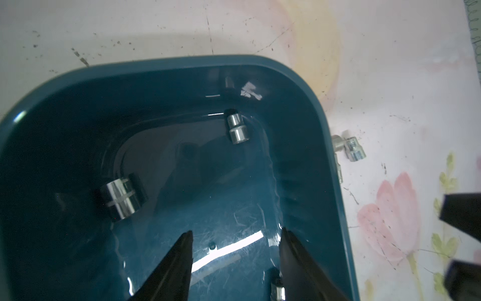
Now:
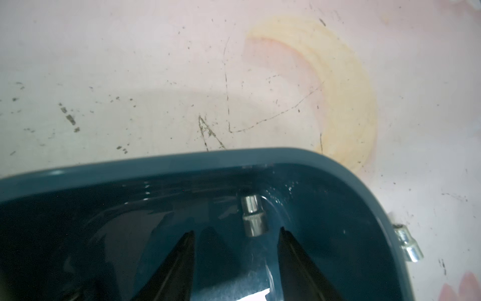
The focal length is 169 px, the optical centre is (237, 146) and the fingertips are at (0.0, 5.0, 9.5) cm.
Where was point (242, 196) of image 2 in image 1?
[228, 115]
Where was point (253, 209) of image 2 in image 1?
[236, 122]
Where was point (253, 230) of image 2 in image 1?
[238, 136]
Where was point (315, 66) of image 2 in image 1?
[286, 8]
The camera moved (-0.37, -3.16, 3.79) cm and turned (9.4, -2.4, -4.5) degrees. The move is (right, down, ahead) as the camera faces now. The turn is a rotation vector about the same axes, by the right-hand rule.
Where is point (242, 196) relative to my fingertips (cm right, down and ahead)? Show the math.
Match in image 1: (228, 115)
Lens distortion: small, but non-square pixels can throw off triangulation
Depth ≈ 11.7 cm
Right of the camera ≈ 0.4 cm
Down from the camera ≈ 3.2 cm
From the fingertips = (right, down, depth) - fingertips = (0.4, 3.2, 11.7) - (0.0, 5.0, 9.5) = (0.4, -1.8, 2.2) cm
Between the fingers? no
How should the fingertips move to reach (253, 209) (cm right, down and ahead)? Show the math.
Match in image 1: (236, 122)
Lens distortion: small, but non-square pixels can throw off triangulation
Depth ≈ 11.3 cm
Right of the camera ≈ 1.1 cm
Down from the camera ≈ 3.9 cm
From the fingertips = (right, down, depth) - fingertips = (1.1, 3.9, 11.3) - (0.0, 5.0, 9.5) = (1.1, -1.1, 1.8) cm
Between the fingers? no
